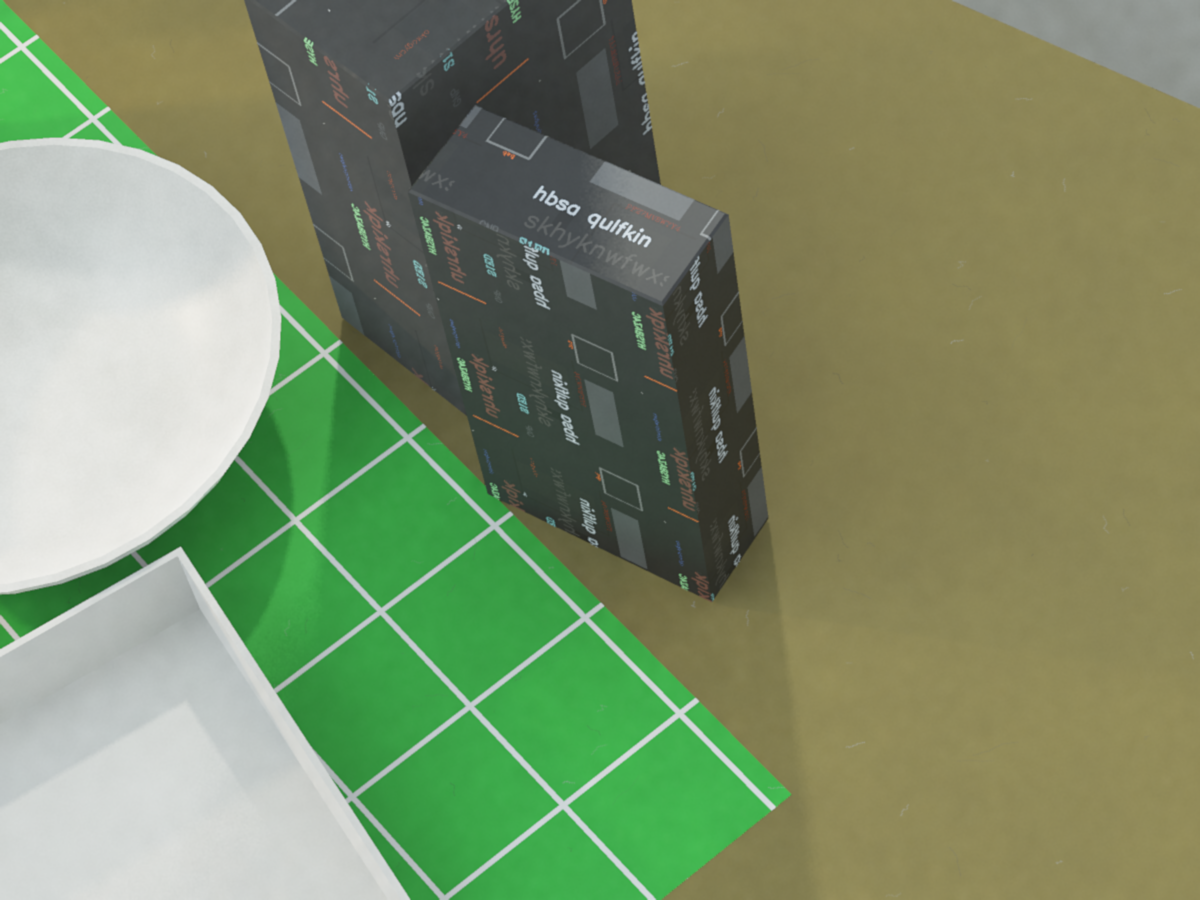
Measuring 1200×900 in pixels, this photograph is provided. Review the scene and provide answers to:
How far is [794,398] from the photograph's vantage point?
1101 millimetres

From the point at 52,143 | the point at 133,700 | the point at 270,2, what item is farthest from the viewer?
the point at 52,143

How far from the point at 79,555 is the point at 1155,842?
0.358 metres

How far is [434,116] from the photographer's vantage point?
3.243 ft

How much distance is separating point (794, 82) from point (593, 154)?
132 mm

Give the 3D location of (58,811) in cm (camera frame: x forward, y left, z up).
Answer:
(104.4, 17.1, -11.4)

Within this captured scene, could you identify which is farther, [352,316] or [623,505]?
[352,316]

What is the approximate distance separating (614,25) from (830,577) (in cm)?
19.0

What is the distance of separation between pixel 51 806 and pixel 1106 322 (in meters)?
0.381

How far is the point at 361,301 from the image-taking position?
1111 mm

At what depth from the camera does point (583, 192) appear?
3.105 ft

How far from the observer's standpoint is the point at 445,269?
3.216 feet

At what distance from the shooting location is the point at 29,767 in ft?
3.456

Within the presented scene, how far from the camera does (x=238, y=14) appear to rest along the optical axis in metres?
1.220

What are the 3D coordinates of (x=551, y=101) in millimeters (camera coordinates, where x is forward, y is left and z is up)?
(1032, 15, 109)

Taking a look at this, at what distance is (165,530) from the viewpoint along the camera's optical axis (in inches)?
41.65

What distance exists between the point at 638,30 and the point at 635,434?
247mm

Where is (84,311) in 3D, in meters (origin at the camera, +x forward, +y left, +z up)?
(1.148, 0.179, 0.048)

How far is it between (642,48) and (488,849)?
1.051 feet

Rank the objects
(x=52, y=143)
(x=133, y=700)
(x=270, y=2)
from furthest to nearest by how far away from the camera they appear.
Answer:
(x=52, y=143), (x=133, y=700), (x=270, y=2)

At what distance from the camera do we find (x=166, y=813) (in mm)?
1039

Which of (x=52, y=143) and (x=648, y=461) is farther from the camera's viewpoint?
(x=52, y=143)
